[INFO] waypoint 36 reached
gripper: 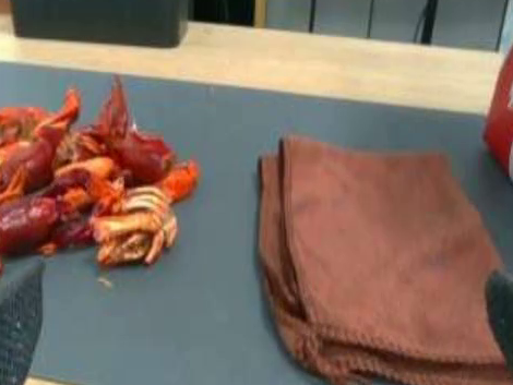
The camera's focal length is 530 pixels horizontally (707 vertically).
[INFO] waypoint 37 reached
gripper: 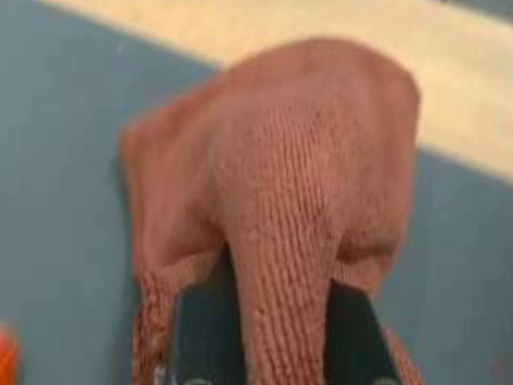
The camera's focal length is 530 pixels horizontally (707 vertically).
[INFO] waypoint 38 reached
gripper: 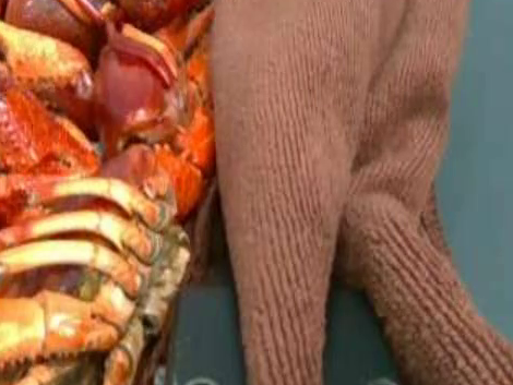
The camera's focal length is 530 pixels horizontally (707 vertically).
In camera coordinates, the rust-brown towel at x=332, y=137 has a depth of 12 cm.
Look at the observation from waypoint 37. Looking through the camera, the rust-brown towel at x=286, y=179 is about 12 cm away.
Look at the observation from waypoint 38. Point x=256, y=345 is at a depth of 10 cm.
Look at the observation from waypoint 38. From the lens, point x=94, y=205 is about 13 cm away.
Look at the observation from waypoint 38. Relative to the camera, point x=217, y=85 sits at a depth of 14 cm.
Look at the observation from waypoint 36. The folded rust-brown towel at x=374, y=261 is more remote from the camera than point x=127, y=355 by 6 cm.
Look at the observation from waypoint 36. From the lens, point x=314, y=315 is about 27 cm away.
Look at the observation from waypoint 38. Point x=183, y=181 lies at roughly 14 cm from the camera.
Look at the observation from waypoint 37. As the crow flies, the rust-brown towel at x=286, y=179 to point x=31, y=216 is 12 cm.
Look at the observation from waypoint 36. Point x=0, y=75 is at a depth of 59 cm.
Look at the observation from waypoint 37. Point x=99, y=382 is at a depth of 15 cm.
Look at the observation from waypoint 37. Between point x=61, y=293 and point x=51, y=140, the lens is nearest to point x=61, y=293.
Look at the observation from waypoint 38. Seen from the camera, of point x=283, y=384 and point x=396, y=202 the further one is point x=396, y=202.
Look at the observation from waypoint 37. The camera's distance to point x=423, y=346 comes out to 19 cm.
